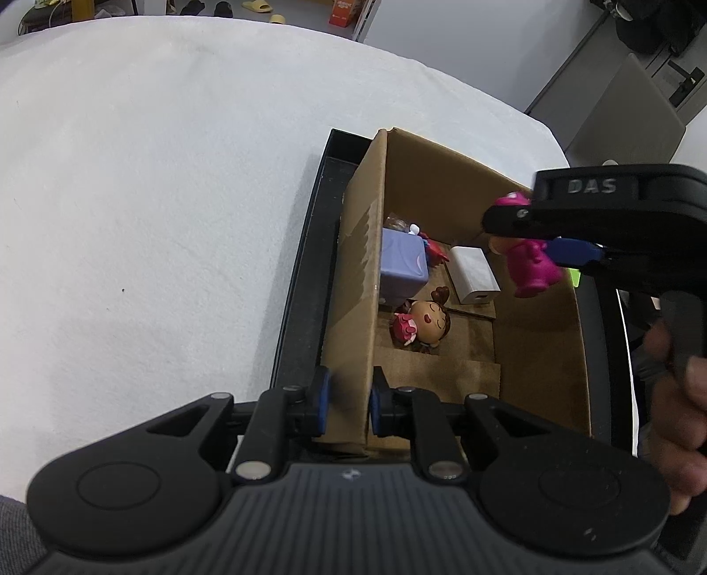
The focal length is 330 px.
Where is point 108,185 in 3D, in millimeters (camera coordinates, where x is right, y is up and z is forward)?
(-205, 95, 215)

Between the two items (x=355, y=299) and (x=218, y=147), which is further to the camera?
(x=218, y=147)

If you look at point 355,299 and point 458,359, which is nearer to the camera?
point 355,299

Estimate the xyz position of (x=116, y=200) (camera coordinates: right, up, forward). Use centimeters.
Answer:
(-19.0, 7.8, 21.2)

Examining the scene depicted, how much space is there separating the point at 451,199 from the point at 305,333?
0.476ft

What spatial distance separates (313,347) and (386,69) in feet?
1.510

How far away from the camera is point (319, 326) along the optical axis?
0.716 feet

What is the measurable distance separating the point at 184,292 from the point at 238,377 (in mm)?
68

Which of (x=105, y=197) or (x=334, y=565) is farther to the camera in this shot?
(x=105, y=197)

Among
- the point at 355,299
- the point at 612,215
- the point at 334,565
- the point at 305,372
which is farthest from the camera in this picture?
the point at 305,372

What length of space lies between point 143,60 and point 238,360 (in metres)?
0.441

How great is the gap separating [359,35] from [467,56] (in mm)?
493

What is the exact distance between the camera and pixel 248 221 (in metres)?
0.240

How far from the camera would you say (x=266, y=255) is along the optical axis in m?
0.232

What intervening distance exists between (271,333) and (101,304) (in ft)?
0.406

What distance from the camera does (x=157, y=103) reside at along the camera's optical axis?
0.272m

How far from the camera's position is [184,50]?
331mm

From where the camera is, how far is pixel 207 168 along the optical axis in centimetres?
25.1

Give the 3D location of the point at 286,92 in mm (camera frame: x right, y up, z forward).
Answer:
(-74, 242, 333)

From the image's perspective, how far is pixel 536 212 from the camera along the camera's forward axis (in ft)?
0.394

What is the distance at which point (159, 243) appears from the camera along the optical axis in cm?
21.0

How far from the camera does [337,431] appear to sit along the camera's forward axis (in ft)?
0.417

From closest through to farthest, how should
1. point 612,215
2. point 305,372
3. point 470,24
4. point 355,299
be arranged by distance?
point 612,215, point 355,299, point 305,372, point 470,24
